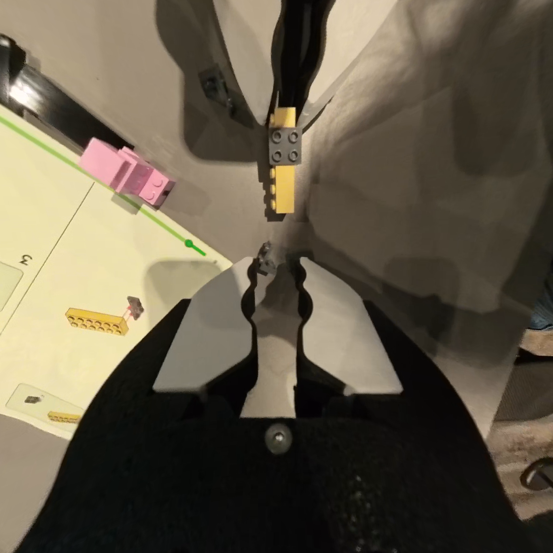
<question>The point at <290, 179> or the point at <156, 297>: which one is farther away from the camera?</question>
<answer>The point at <156, 297> is further.</answer>
<question>distance camera the point at <43, 488></question>
<answer>About 17.9 cm.</answer>
<question>How far back from the lens is the point at <458, 18>?</question>
<answer>Roughly 12.5 cm.</answer>
<question>How far is the point at <43, 488> away from the point at <444, 109>?</question>
<answer>roughly 38.5 cm</answer>
